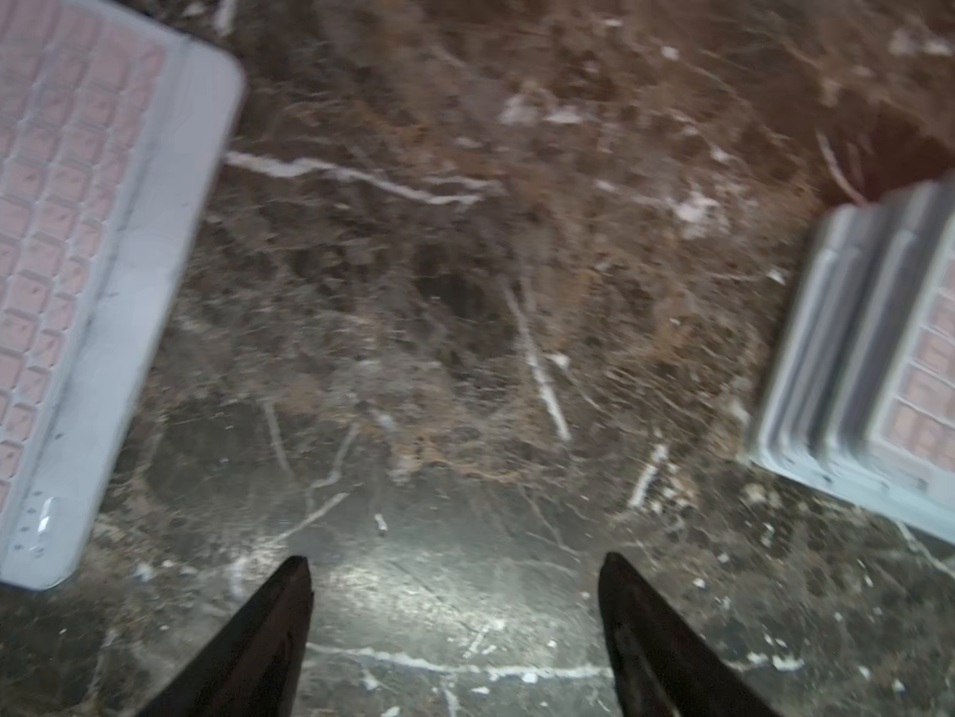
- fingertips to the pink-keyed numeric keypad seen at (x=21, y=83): 0.272 m
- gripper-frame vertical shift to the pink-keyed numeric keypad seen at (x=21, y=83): up by 0.106 m
